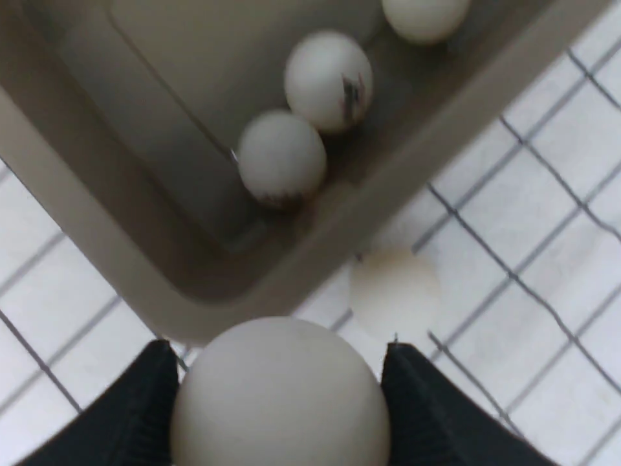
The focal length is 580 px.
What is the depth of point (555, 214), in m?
0.279
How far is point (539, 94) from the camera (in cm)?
28.5
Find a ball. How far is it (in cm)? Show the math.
Pixel: (281, 402)
Edges: (178, 391), (381, 391)
Size in pixels = 381 − 178 = 203 px
True size ≈ 3.6 cm
Depth = focal length × true size ÷ size in pixels = 580 × 3.6 ÷ 203 = 10.3 cm
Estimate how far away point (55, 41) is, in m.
0.279
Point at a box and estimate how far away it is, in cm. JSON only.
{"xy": [196, 112], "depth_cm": 27.6}
